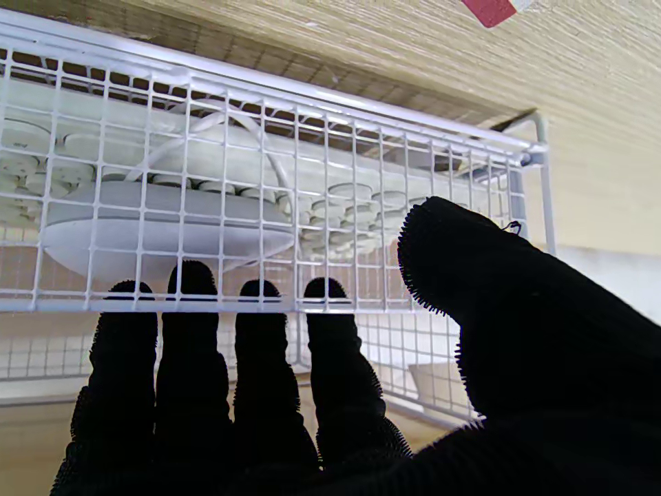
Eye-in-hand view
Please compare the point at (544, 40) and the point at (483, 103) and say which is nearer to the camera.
The point at (544, 40).
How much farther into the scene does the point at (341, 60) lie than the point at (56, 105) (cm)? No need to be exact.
6 centimeters.
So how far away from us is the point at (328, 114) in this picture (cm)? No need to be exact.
14 centimeters.
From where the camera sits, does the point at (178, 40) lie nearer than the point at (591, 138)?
Yes.
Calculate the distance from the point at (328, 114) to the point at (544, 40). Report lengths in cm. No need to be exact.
9 centimeters.
